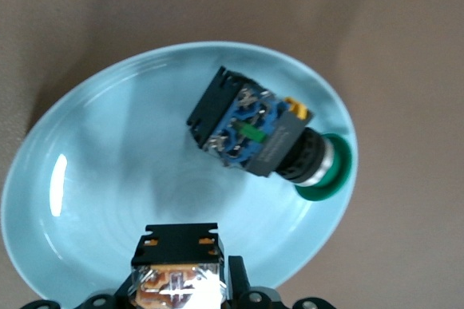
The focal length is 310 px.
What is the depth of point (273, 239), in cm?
21.6
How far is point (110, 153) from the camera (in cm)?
14.7
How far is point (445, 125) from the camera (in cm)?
20.7
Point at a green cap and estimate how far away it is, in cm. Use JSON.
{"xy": [339, 170], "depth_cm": 15.3}
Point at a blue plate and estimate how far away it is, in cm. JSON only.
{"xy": [113, 161], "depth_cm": 15.0}
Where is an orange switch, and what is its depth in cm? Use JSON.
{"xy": [180, 269], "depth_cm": 10.9}
